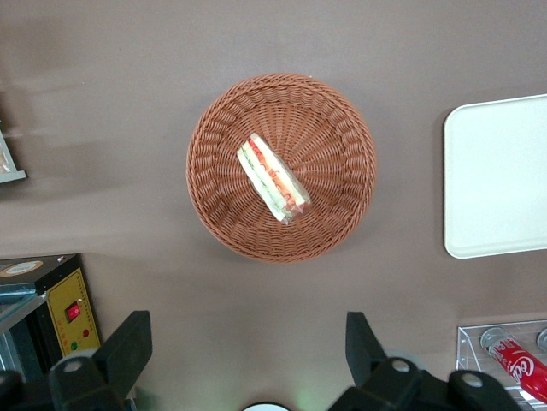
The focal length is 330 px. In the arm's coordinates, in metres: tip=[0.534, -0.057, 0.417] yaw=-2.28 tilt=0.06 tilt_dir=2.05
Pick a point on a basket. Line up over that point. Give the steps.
Basket: at (346, 201)
Spot straight below the gripper: (270, 198)
Gap right in the image ~ 0.121 m
Gap up in the image ~ -0.021 m
Image right, in the arm's axes = (cos(yaw), sin(yaw)) = (cos(-2.28), sin(-2.28)) = (-0.651, -0.759)
Image up, in the arm's axes = (-sin(yaw), cos(yaw)) = (0.759, -0.651)
Move = gap right * image right + gap up * image up = 0.121 * (-0.651, -0.759) + (-0.021) * (0.759, -0.651) = (-0.095, -0.078) m
New position = tip + move = (0.534, -0.057) + (-0.095, -0.078) = (0.439, -0.135) m
Distance to move = sqrt((-0.095)**2 + (-0.078)**2) = 0.123 m
Lined up before the move (within 0.02 m)? 0.123 >= 0.02, so no
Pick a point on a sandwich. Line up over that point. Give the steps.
Sandwich: at (273, 177)
Spot straight below the gripper: (270, 198)
Gap right in the image ~ 0.004 m
Gap up in the image ~ 0.027 m
Image right, in the arm's axes = (cos(yaw), sin(yaw)) = (cos(-2.28), sin(-2.28)) = (-0.651, -0.759)
Image up, in the arm's axes = (-sin(yaw), cos(yaw)) = (0.759, -0.651)
Move = gap right * image right + gap up * image up = 0.004 * (-0.651, -0.759) + 0.027 * (0.759, -0.651) = (0.018, -0.021) m
New position = tip + move = (0.534, -0.057) + (0.018, -0.021) = (0.552, -0.078) m
Distance to move = sqrt(0.018**2 + (-0.021)**2) = 0.028 m
Lined up before the move (within 0.02 m)? 0.028 >= 0.02, so no
